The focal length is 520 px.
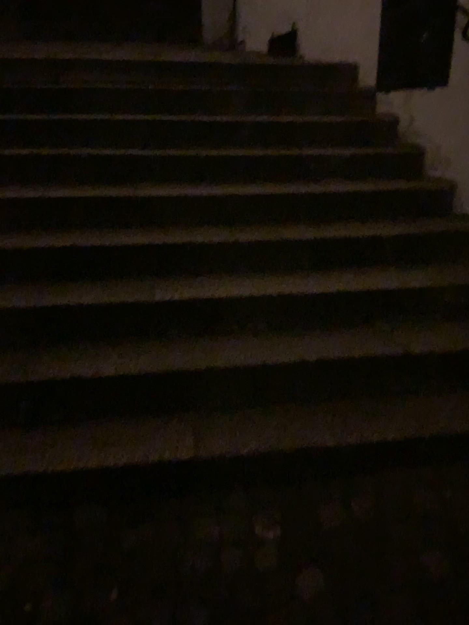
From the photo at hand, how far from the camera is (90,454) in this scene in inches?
66.0

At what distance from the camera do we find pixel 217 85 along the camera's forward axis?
3.33 metres

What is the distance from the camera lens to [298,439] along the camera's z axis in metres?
1.80

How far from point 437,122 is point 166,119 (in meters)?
1.58

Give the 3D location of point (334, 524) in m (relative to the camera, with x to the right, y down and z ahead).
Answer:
(0.31, 0.66, 1.57)

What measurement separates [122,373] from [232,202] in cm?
112

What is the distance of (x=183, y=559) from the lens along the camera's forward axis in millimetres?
1459

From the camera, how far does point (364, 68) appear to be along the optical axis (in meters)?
3.61

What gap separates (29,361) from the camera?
75.4 inches

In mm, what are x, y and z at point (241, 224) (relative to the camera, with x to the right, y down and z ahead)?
(40, -384, 2459)

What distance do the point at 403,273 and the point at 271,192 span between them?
785 millimetres

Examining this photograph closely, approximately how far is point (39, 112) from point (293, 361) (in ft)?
7.42

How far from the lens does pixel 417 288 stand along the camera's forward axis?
7.70 feet

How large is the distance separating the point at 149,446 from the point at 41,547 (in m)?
0.42

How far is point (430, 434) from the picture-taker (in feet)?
6.06

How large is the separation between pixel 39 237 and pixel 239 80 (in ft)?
5.69

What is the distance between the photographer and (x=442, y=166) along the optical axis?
283cm

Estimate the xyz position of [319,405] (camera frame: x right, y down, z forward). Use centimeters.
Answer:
(33, 38, 195)
